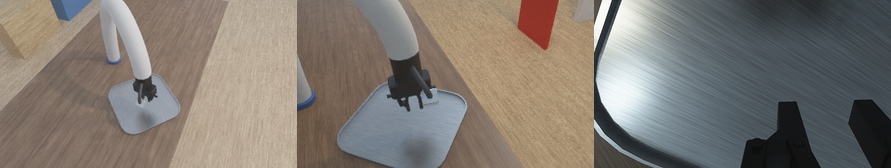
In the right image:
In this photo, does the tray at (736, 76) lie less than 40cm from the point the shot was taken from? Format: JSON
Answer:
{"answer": true}
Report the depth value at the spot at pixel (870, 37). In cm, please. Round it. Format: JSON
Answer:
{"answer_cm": 17}
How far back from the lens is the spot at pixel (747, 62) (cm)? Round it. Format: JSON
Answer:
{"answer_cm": 18}
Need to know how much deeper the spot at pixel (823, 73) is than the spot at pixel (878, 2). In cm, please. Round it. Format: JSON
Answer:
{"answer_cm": 3}
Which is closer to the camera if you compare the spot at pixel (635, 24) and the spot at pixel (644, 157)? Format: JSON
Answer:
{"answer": "spot at pixel (635, 24)"}
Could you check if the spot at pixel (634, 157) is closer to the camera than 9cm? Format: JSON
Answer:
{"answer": false}
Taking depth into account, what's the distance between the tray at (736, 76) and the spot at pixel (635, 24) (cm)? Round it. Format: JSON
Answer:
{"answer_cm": 7}
